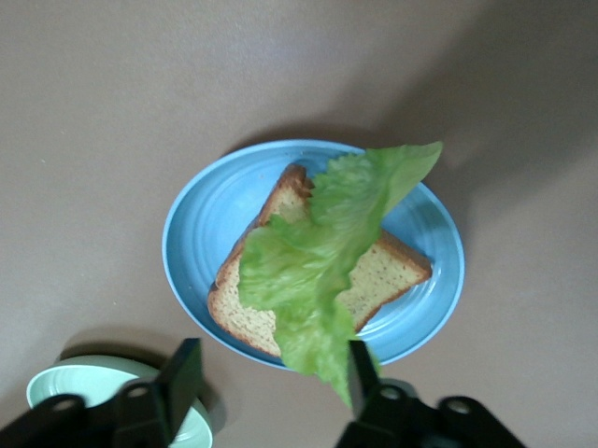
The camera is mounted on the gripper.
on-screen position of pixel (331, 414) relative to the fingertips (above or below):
Below.
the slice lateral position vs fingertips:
2.7in right.
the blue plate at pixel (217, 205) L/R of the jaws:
Left.
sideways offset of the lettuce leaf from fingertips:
0.4in right.
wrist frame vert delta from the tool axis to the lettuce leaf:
1.5in up.
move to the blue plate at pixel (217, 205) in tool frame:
1.7in left, then 2.5in up, then 3.3in forward.
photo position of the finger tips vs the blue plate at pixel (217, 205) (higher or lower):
Lower.
